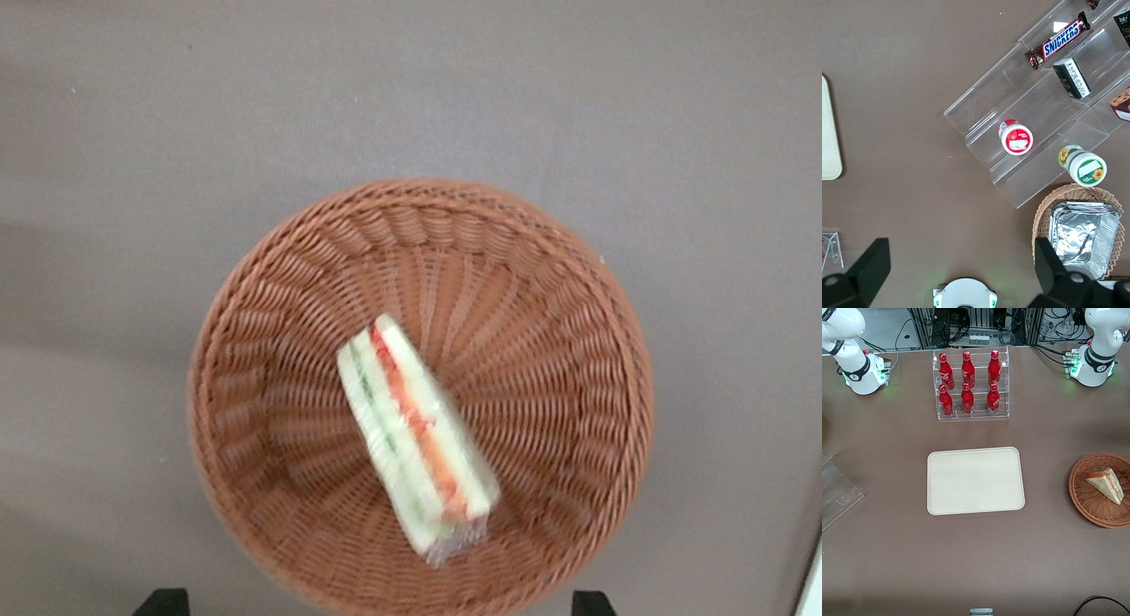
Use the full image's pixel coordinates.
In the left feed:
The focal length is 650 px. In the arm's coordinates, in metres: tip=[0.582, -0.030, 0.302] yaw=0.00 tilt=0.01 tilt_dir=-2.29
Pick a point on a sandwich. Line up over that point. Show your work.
Sandwich: pixel (415, 439)
Going straight down, the gripper lands at: (413, 420)
Offset right in the image ≈ 0.001 m
Offset up in the image ≈ -0.009 m
Image right, in the arm's axes = (cos(yaw), sin(yaw)) = (cos(0.00), sin(0.00)) = (1.000, 0.000)
Image up, in the arm's axes = (-sin(yaw), cos(yaw)) = (0.000, 1.000)
Move = offset right × image right + offset up × image up = 0.001 × (1.000, 0.000) + (-0.009) × (0.000, 1.000) = (0.001, -0.009) m
New position = tip + move = (0.582, -0.030) + (0.001, -0.009) = (0.583, -0.039) m
Length of the move = √(0.001² + (-0.009)²) = 0.009 m
Lined up before moving (within 0.02 m)? 0.009 < 0.02, so yes
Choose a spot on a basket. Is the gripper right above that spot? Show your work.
Basket: pixel (281, 537)
Going straight down, the gripper lands at: (413, 420)
Offset right in the image ≈ -0.095 m
Offset up in the image ≈ -0.093 m
Image right, in the arm's axes = (cos(yaw), sin(yaw)) = (cos(0.00), sin(0.00)) = (1.000, 0.000)
Image up, in the arm's axes = (-sin(yaw), cos(yaw)) = (0.000, 1.000)
Move = offset right × image right + offset up × image up = -0.095 × (1.000, 0.000) + (-0.093) × (0.000, 1.000) = (-0.095, -0.093) m
New position = tip + move = (0.582, -0.030) + (-0.095, -0.093) = (0.487, -0.123) m
Length of the move = √((-0.095)² + (-0.093)²) = 0.133 m
Lined up (within 0.02 m)? 0.133 ≥ 0.02, so no
